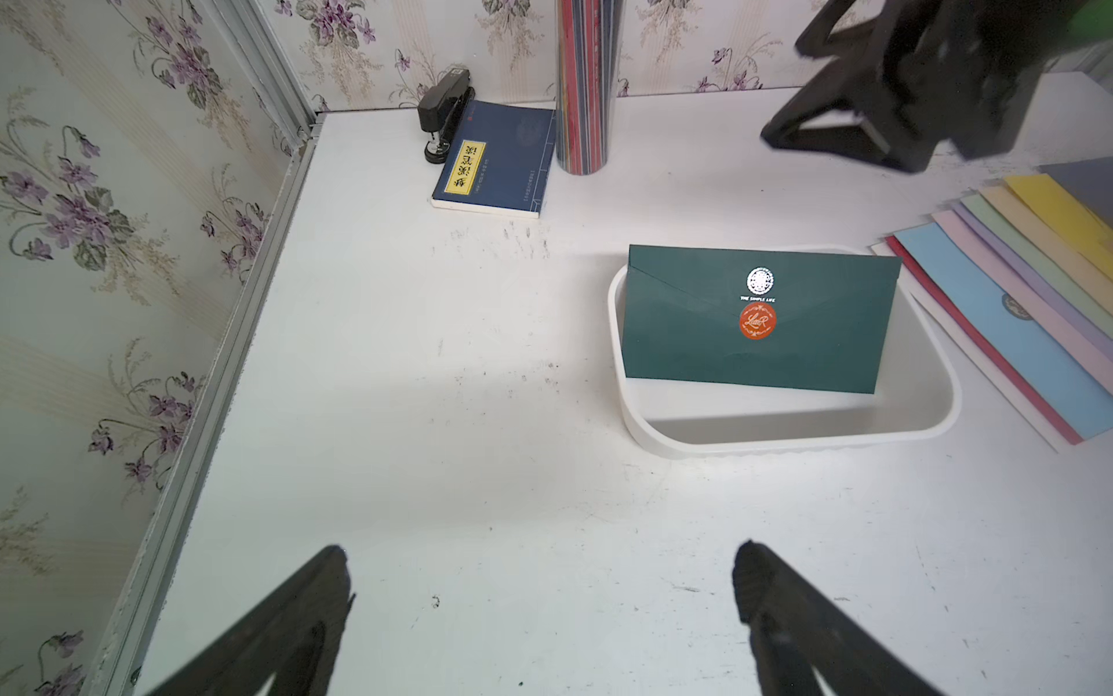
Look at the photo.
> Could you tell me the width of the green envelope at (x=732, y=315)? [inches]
4.1 in
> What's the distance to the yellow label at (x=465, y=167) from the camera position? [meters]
0.478 m
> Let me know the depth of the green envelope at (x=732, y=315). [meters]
0.314 m
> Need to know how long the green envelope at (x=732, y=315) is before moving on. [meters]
0.206 m
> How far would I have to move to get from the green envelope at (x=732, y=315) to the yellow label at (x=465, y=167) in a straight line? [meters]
0.349 m
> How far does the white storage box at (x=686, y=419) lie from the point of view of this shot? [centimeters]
33.5 cm
